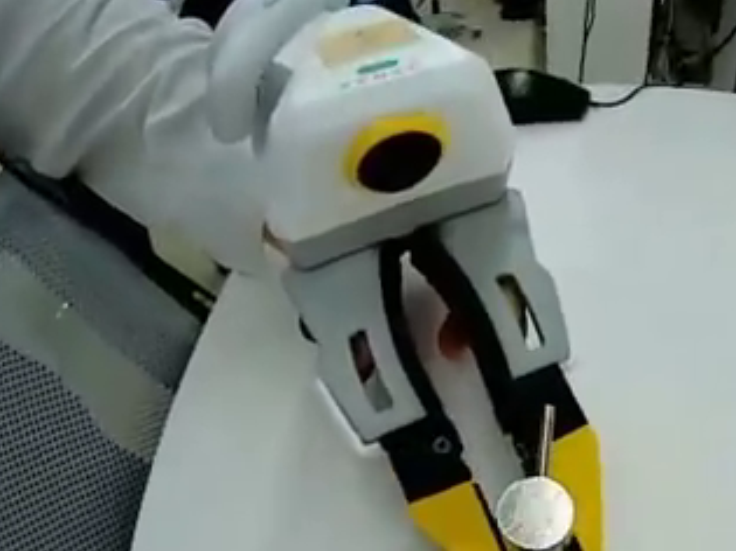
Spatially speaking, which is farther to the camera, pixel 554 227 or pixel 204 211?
pixel 554 227

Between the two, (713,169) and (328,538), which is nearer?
(328,538)

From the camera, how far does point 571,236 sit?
0.259 m

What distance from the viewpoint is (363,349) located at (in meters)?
0.157

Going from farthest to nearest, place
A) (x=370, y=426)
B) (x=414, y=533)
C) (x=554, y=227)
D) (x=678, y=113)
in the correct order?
(x=678, y=113) → (x=554, y=227) → (x=414, y=533) → (x=370, y=426)

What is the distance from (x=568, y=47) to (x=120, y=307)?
6.203 ft

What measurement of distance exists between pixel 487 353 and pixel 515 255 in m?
0.034

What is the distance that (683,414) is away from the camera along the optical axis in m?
0.165

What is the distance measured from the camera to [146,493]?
0.217 metres

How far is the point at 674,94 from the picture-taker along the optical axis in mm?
367

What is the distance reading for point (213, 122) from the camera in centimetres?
13.1

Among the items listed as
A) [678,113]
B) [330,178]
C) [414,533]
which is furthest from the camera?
[678,113]

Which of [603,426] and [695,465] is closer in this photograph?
[695,465]

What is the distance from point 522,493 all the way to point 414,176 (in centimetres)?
8.6

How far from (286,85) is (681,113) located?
363 millimetres

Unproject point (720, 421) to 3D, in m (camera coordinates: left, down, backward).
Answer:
(-0.141, 0.057, -0.156)

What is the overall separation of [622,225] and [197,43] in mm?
248

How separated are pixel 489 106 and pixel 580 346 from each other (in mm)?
134

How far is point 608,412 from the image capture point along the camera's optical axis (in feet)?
0.582

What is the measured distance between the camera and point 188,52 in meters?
0.204

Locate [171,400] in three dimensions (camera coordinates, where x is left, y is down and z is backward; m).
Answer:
(0.121, 0.067, -0.272)

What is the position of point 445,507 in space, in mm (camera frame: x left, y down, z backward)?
(-20, 67, -131)

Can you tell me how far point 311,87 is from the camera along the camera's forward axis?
110 millimetres
